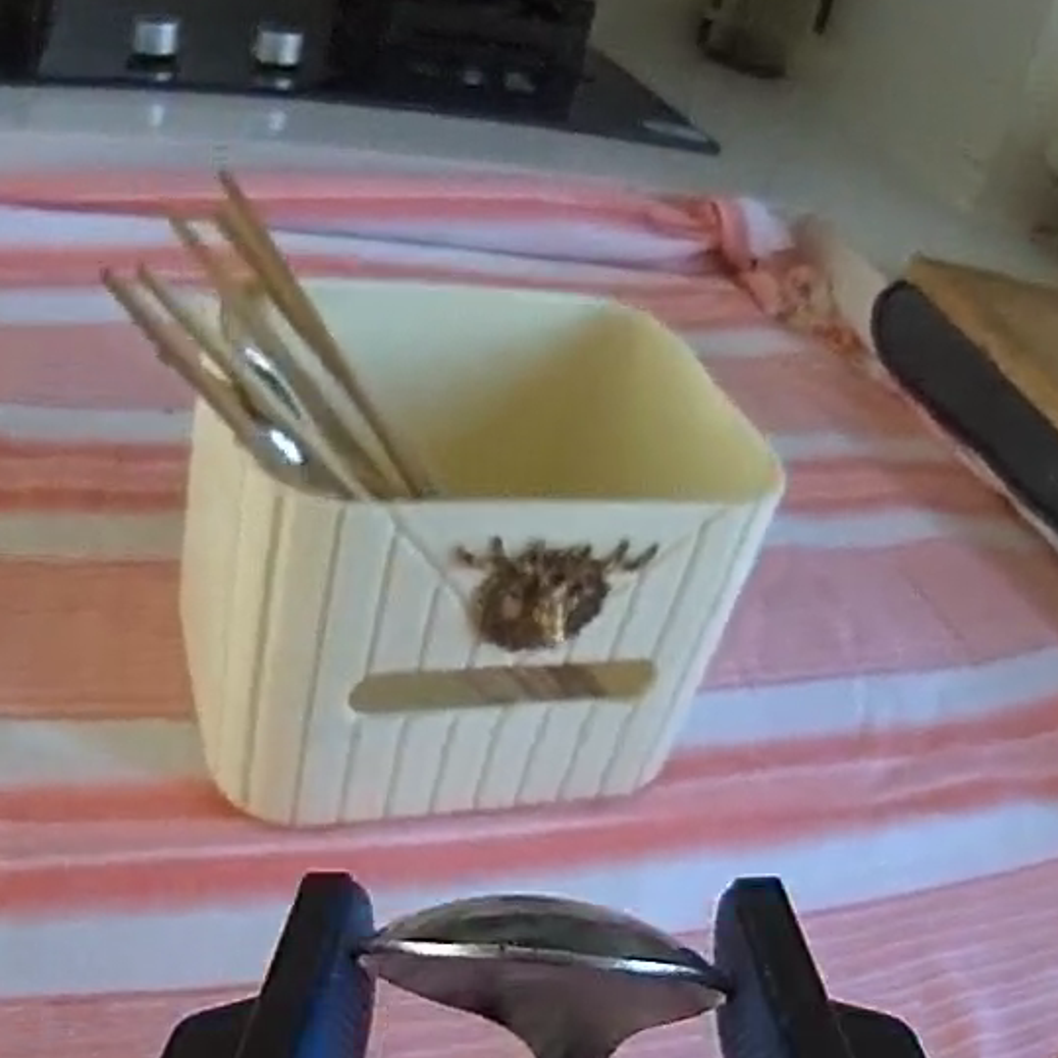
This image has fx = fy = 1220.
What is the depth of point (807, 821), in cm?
41.7
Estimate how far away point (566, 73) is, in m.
0.924
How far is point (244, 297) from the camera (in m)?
0.362
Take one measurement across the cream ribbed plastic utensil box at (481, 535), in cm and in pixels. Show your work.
Actual size ≈ 17.6 cm
Opposite edges: (481, 289), (481, 809)
Size in pixels = 809 − 289 = 520 px
